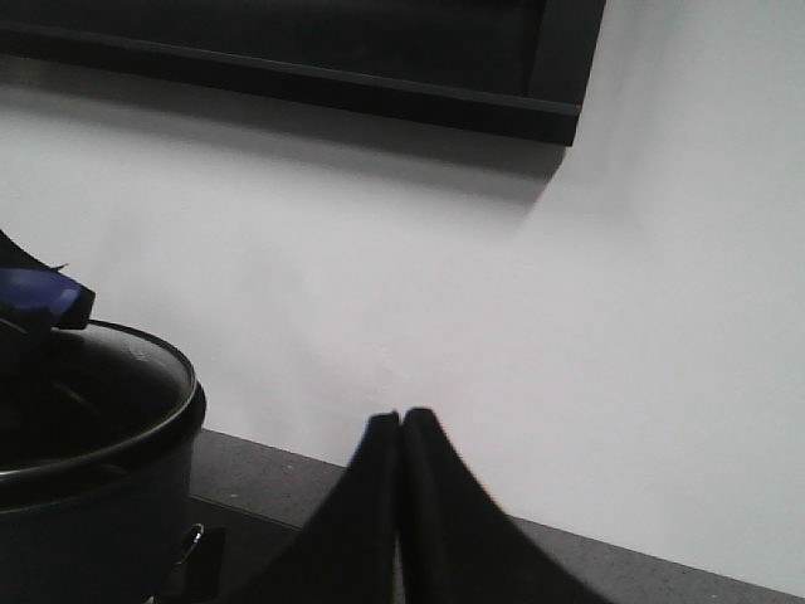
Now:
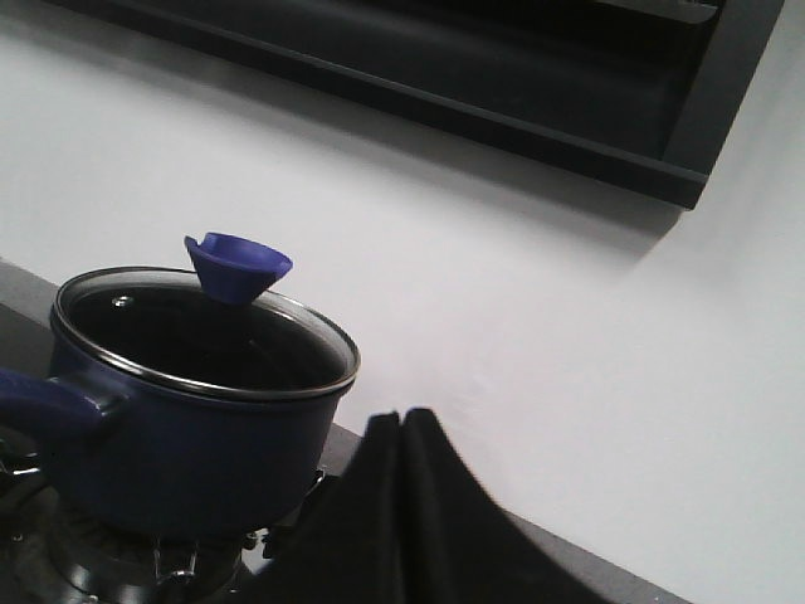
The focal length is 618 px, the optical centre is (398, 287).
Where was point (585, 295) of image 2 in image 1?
[480, 256]
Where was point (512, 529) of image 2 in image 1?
on the gripper
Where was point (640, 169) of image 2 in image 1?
[507, 110]
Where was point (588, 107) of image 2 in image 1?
[441, 48]
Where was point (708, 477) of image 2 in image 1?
[638, 424]
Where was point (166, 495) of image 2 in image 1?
out of view
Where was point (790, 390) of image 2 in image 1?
[706, 320]
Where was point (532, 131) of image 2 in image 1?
[384, 86]
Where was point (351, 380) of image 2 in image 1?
[197, 425]
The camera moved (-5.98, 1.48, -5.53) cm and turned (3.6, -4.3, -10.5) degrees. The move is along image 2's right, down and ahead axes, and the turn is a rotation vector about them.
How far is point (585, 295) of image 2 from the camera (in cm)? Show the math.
In image 1: (480, 256)
Lens distortion: small
With the camera's turn undone = (480, 256) rotated by (-3.6, 4.3, 10.5) degrees = (528, 314)
Shift in x = 528 − 585 = -57 px
Pixels from centre = 528 − 398 = 130 px
Depth = (focal length × move right − pixels from centre × move ahead) / shift = (618 × (-5.98) − 130 × (-5.53)) / (-57) = (-3695.64 − (-718.9)) / (-57) = -2976.74 / (-57) = 52.2 cm
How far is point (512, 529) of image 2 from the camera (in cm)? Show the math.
In image 1: it moves with the camera, so can't triangulate
Depth ≈ 7.1 cm
